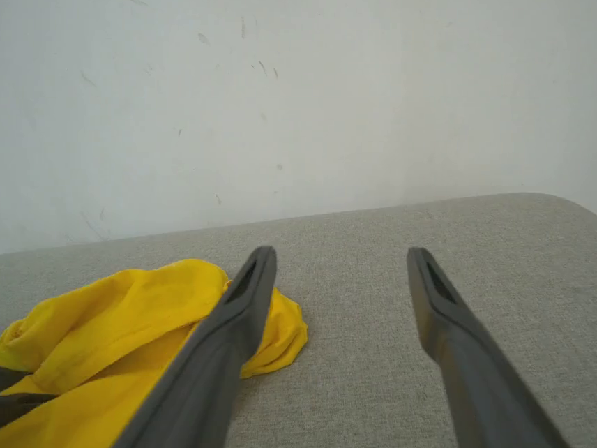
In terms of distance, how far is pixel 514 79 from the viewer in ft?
1.639

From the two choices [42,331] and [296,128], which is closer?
[42,331]

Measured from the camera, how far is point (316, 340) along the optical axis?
277 mm

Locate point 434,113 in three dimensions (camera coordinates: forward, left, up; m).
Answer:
(0.538, -0.223, 0.182)

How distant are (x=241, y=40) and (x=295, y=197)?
269mm

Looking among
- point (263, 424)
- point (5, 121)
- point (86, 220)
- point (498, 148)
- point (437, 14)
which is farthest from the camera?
point (86, 220)

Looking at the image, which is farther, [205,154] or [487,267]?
[205,154]

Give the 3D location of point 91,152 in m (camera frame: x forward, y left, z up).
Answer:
(0.633, 0.358, 0.124)

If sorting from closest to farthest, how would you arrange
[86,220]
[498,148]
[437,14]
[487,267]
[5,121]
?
[487,267], [437,14], [498,148], [5,121], [86,220]

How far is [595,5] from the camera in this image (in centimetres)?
43.5

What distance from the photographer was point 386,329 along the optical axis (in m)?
0.274

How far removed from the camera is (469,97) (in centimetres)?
52.0

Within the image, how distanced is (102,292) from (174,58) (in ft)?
1.355

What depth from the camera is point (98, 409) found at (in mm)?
204

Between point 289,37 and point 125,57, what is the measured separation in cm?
25.6

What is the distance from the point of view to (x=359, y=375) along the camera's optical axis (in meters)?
0.244

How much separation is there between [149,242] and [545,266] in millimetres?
488

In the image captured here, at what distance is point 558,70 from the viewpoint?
0.485 metres

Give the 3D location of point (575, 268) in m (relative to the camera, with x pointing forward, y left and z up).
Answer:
(0.302, -0.269, -0.044)

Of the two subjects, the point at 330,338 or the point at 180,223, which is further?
the point at 180,223

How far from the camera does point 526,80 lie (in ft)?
1.632

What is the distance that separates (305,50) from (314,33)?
2.7 centimetres

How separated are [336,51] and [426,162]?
0.780 ft
